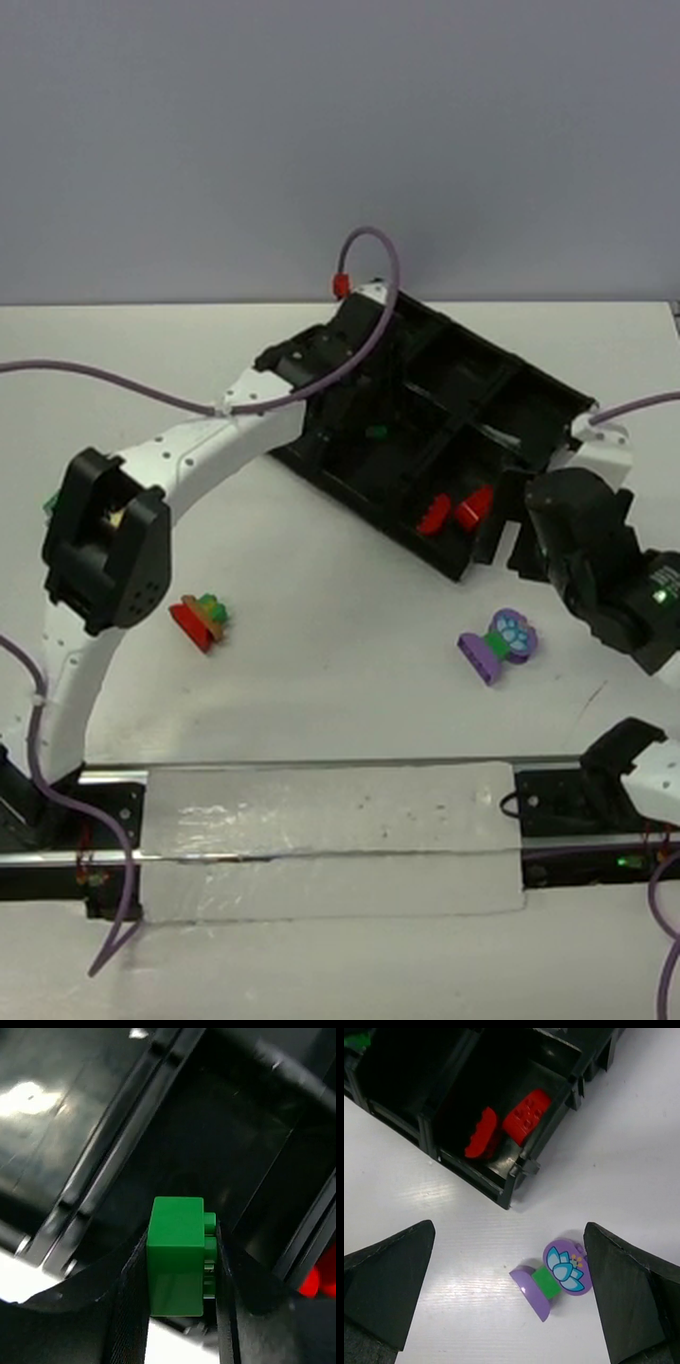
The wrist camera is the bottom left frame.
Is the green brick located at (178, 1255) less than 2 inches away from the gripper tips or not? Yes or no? yes
